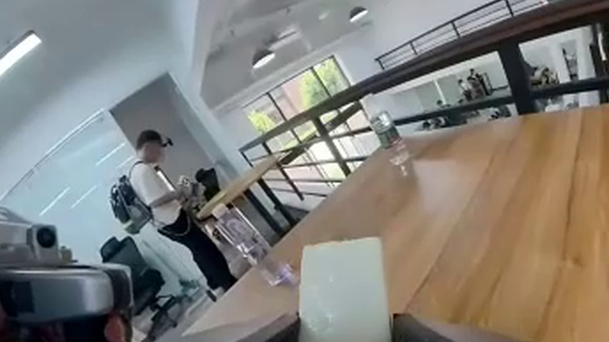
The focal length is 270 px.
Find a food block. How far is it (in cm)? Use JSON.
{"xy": [347, 312], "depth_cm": 10.1}
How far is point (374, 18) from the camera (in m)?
5.996
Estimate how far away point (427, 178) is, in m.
0.636
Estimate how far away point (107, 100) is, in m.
2.265
